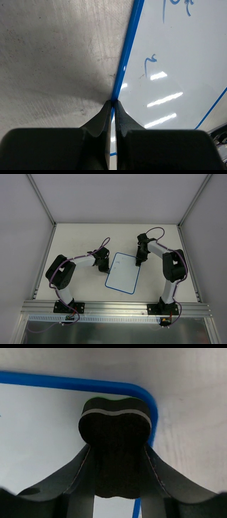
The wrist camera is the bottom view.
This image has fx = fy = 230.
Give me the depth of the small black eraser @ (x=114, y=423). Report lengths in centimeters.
13.0 cm

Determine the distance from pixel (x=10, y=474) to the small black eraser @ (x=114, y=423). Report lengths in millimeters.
119 mm

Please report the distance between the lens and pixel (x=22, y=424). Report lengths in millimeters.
160 mm

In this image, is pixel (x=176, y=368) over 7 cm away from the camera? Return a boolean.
True

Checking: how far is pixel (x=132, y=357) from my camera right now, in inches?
4.8 in

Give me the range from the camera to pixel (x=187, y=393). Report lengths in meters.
0.132 m

